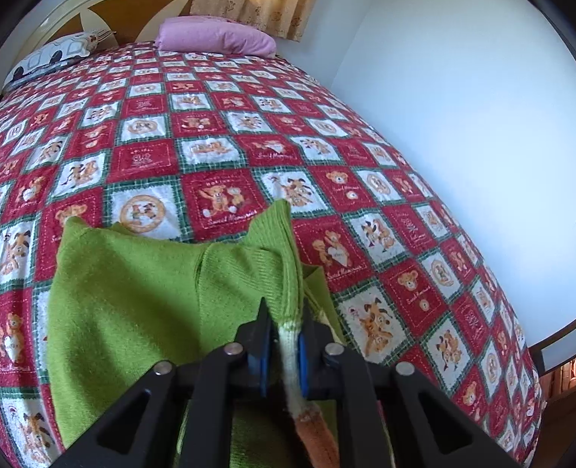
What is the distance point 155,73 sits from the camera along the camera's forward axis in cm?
43.9

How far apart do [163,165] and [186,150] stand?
1.75 inches

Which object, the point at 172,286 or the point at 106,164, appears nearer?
the point at 172,286

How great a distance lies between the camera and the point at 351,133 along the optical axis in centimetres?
49.6

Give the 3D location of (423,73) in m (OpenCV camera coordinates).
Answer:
(0.856, -1.031, 1.011)

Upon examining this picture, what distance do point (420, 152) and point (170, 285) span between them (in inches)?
59.45

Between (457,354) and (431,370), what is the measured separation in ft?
0.207

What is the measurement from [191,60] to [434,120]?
1309mm

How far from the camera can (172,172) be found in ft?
0.806

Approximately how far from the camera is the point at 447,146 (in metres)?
1.048

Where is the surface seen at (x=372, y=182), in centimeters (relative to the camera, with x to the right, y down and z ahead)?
(14.9, -9.2, 38.5)

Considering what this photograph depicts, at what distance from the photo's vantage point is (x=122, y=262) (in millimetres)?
143

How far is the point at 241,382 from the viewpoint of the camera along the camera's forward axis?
0.064 metres

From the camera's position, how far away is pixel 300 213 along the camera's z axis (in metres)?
0.276

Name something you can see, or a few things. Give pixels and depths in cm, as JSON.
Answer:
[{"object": "green knit sweater", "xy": [131, 301], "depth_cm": 12.8}, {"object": "teddy-bear quilt", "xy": [215, 139], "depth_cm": 31.3}]

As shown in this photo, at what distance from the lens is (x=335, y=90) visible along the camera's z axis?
1.663 m

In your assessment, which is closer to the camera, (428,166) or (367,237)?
(367,237)

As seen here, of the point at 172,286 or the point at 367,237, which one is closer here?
the point at 172,286
